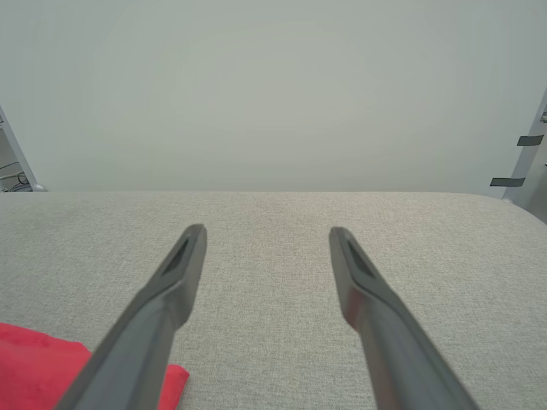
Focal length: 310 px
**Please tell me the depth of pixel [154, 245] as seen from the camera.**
Looks like 38 cm.

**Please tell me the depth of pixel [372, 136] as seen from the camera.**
Looks like 65 cm.

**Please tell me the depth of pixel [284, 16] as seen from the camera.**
Looks like 54 cm.

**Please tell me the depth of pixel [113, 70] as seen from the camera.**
Looks like 63 cm.

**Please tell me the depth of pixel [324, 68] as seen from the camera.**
Looks like 59 cm.

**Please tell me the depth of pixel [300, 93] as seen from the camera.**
Looks like 61 cm.

